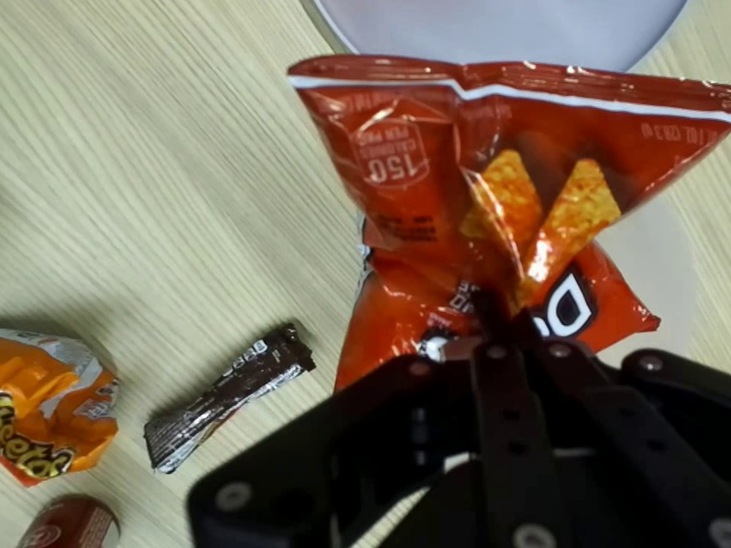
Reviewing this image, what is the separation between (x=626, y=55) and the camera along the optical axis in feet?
1.155

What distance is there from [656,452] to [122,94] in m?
0.335

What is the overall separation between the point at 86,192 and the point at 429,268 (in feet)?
0.892

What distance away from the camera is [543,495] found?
7.5 cm

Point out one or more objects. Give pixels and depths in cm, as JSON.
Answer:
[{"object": "Cheetos", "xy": [33, 403], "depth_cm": 32.4}]

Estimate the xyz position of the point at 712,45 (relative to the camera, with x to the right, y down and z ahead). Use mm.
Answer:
(230, -152, 359)

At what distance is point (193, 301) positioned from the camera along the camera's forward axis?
0.371 metres

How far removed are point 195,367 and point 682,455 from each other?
1.127ft

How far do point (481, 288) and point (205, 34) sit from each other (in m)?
0.257

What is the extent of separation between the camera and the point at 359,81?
0.418 ft

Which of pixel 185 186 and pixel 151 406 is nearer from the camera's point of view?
pixel 185 186

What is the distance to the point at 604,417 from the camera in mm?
94

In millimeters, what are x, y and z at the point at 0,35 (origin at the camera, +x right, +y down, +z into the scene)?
(-198, -130, 316)

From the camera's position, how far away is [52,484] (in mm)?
397

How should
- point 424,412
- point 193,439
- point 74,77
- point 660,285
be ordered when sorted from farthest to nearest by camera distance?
1. point 660,285
2. point 193,439
3. point 74,77
4. point 424,412

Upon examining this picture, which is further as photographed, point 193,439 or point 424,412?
point 193,439

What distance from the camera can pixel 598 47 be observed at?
1.147ft

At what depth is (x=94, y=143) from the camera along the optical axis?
0.337 m
